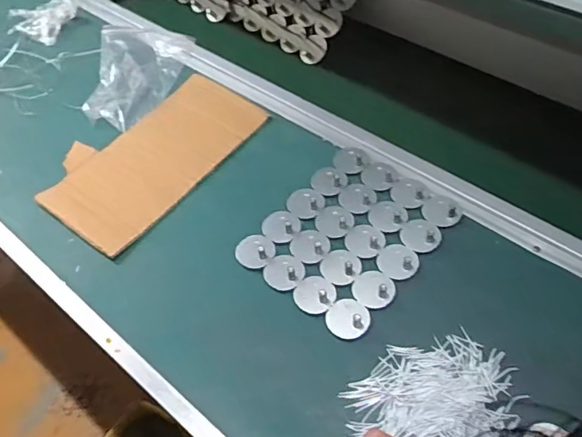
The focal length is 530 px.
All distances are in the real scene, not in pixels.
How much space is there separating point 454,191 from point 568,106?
8.59 inches

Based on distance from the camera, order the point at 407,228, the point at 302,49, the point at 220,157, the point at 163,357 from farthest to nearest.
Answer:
the point at 302,49 > the point at 220,157 > the point at 407,228 > the point at 163,357

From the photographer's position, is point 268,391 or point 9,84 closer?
point 268,391

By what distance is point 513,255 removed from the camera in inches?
23.59

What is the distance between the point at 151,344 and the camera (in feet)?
1.875

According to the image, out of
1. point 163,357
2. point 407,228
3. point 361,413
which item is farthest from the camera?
point 407,228

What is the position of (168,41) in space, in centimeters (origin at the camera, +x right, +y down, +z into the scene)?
(-20.3, -29.4, 88.1)

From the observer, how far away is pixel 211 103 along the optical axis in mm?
774

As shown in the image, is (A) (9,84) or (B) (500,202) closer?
(B) (500,202)

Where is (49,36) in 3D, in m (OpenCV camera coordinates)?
(-0.421, -0.318, 0.927)

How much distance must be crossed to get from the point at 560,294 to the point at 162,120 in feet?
1.851

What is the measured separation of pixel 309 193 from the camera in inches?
26.23

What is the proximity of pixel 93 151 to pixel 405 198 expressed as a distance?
1.441 feet

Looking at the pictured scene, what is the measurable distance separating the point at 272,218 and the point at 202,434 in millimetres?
255

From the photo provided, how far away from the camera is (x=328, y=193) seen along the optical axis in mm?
664

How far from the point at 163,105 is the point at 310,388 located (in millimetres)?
472

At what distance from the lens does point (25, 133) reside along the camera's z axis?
2.604 feet

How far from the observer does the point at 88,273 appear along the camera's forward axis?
2.056 ft

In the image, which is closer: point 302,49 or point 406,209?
point 406,209

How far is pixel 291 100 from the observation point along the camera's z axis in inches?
30.58

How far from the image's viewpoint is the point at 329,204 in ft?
2.147

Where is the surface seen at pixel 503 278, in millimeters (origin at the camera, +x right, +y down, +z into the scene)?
(237, 67, 592)

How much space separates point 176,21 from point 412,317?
2.321ft
